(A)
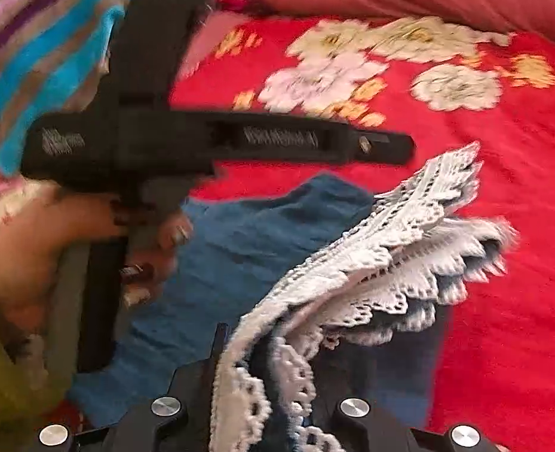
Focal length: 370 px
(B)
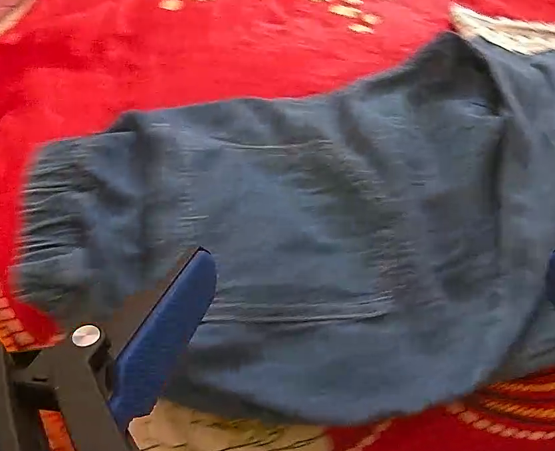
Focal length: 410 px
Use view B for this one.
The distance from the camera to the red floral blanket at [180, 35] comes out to 31.4 centimeters.
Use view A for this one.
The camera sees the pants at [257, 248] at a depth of 25.2 centimeters.
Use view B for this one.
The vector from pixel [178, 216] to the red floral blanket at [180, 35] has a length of 20.5 centimeters.
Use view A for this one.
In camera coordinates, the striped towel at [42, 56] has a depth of 50.9 centimeters.
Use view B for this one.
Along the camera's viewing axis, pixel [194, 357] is 14.7 centimeters out.
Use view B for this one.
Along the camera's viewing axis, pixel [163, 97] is 27.6 centimeters out.
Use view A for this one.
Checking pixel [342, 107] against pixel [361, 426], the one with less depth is pixel [361, 426].
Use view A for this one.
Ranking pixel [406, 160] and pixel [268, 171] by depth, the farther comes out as pixel [268, 171].
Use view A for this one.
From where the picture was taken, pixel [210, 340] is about 21.2 centimeters away.
